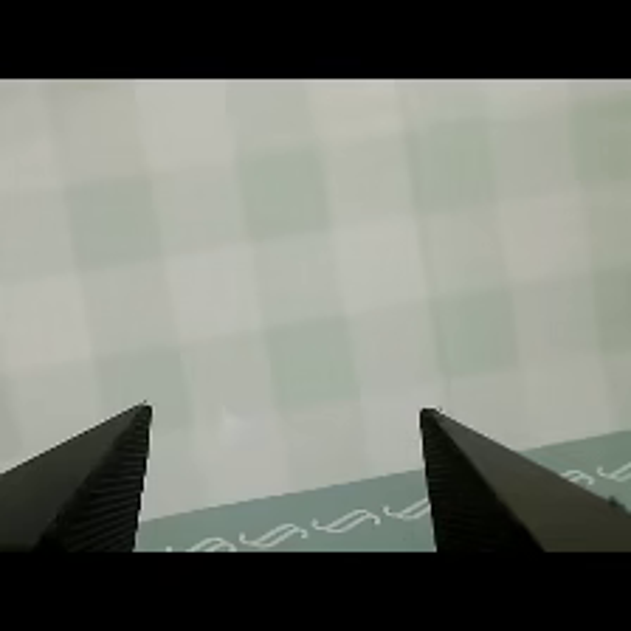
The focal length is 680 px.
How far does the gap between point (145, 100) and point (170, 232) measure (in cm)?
6.1

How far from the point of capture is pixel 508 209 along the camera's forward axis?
0.32m

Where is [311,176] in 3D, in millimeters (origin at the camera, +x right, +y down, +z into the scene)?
(8, -70, 313)

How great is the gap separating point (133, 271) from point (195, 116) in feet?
0.25

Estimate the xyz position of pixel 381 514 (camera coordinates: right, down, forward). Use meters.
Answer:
(0.042, 0.090, 0.324)

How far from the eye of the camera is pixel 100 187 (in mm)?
309

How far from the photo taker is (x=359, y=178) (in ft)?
1.03

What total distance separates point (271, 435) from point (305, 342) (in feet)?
0.15

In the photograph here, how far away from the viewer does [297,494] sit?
32.1 cm

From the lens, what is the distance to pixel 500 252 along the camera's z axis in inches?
12.56

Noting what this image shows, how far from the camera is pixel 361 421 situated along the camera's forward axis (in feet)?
1.05

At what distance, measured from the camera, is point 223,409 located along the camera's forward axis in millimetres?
317

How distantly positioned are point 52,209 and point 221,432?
0.13 m

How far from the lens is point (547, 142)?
12.47 inches

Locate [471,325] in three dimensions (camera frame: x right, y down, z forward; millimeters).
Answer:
(84, -1, 321)

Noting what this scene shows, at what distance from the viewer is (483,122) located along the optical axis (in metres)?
0.32

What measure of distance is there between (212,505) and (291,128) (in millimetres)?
180
